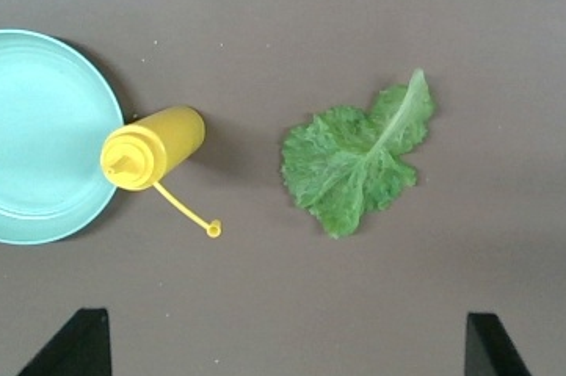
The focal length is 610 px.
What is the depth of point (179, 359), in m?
0.601
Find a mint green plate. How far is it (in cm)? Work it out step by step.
Position in the image: (13, 115)
Endpoints: (1, 240), (25, 32)
Size in pixels = sqrt((25 - 1)^2 + (240 - 32)^2) = 209 px
Real size ≈ 19.6 cm
Distance = focal length * real size / size in pixels = 610 * 19.6 / 209 = 57.2 cm
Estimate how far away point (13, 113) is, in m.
0.563
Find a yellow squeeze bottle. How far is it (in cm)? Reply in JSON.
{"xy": [146, 149], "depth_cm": 42.2}
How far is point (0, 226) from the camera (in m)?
0.565
